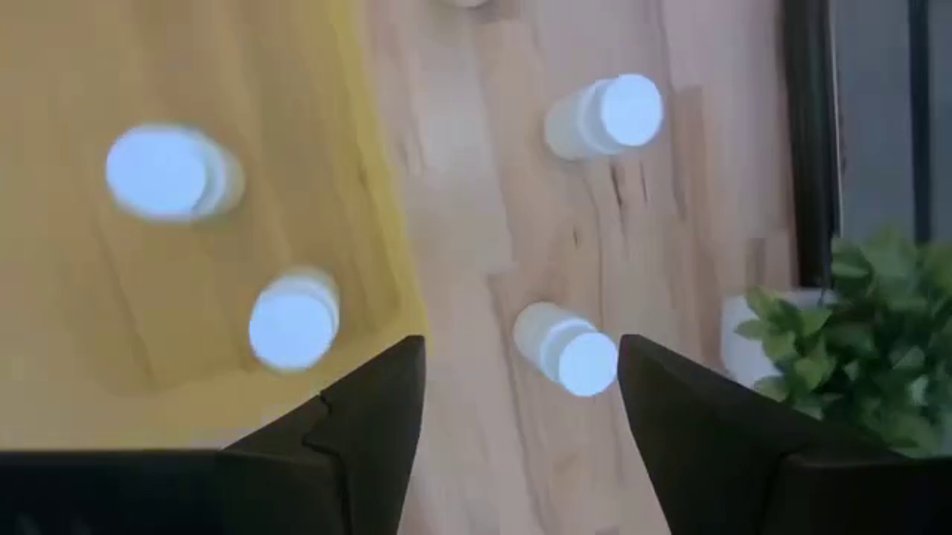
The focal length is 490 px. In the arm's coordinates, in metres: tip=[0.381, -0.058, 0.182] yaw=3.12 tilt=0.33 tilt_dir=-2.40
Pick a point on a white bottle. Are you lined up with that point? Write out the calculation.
White bottle: at (573, 354)
Where the gripper would land: (421, 259)
Offset right in the picture ≈ 0.070 m
Offset up in the picture ≈ -0.044 m
Picture right, in the arm's axes = (cos(yaw), sin(yaw)) = (cos(3.12), sin(3.12)) = (-1.000, 0.022)
Picture up, in the arm's axes = (-sin(yaw), cos(yaw)) = (-0.022, -1.000)
Move = offset right · picture right + offset up · picture up = 0.070 · (-1.000, 0.022) + (-0.044) · (-0.022, -1.000) = (-0.069, 0.046) m
Goal = tip + move = (0.381, -0.058) + (-0.069, 0.046) = (0.312, -0.012) m
Length of the move = √((-0.069)² + 0.046²) = 0.083 m
Lined up (within 0.02 m)? 0.083 ≥ 0.02, so no
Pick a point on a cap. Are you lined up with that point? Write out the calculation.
Cap: at (632, 104)
Where the gripper would land: (421, 259)
Offset right in the picture ≈ 0.098 m
Offset up in the picture ≈ 0.082 m
Picture right, in the arm's axes = (cos(yaw), sin(yaw)) = (cos(3.12), sin(3.12)) = (-1.000, 0.022)
Picture up, in the arm's axes = (-sin(yaw), cos(yaw)) = (-0.022, -1.000)
Move = offset right · picture right + offset up · picture up = 0.098 · (-1.000, 0.022) + 0.082 · (-0.022, -1.000) = (-0.100, -0.080) m
Goal = tip + move = (0.381, -0.058) + (-0.100, -0.080) = (0.281, -0.138) m
Length of the move = √((-0.100)² + (-0.080)²) = 0.128 m
Lined up (within 0.02 m)? 0.128 ≥ 0.02, so no
